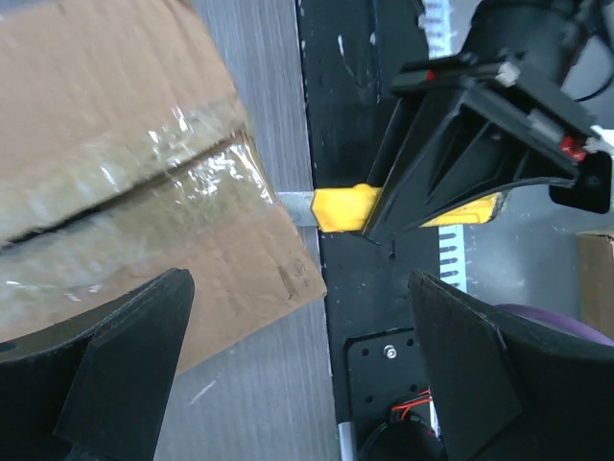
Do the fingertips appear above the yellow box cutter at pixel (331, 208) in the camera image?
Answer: no
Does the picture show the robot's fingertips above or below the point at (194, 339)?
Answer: above
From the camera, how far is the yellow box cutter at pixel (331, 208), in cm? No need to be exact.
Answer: 19 centimeters
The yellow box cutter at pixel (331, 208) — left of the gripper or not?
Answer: no
